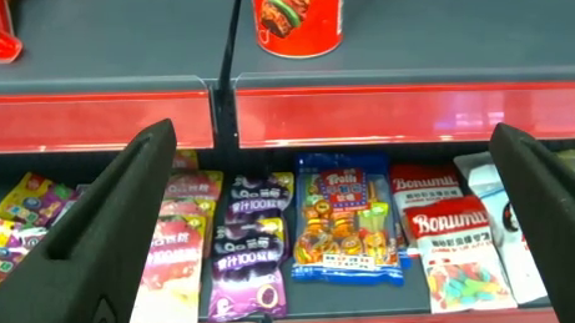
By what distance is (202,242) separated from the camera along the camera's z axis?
0.623m

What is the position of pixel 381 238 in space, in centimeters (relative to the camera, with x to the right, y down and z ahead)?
(14.4, 11.8, 61.6)

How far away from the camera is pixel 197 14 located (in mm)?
345

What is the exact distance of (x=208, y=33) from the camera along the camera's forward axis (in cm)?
32.3

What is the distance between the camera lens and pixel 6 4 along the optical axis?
344 mm

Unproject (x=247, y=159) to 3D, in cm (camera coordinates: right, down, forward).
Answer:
(-6.9, -0.4, 74.1)

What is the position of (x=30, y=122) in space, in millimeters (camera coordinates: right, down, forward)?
(-174, -26, 287)

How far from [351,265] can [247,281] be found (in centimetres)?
15.1

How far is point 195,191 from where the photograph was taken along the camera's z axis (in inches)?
27.46

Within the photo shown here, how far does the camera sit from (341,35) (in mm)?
297

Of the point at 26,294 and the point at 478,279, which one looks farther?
the point at 478,279

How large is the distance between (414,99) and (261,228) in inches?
16.98

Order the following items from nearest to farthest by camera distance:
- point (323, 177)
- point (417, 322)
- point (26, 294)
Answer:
point (26, 294), point (417, 322), point (323, 177)

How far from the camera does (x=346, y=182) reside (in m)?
0.680

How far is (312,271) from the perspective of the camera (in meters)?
0.589

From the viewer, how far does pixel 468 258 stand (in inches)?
23.35

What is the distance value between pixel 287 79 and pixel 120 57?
0.411 ft

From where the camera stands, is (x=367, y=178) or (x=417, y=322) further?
(x=367, y=178)

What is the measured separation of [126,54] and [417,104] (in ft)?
0.693

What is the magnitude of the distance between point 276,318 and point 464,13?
44.5 centimetres

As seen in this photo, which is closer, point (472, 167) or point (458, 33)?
point (458, 33)

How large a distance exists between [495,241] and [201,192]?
0.476 m

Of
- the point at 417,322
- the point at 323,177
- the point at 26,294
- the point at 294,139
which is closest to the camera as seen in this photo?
the point at 26,294
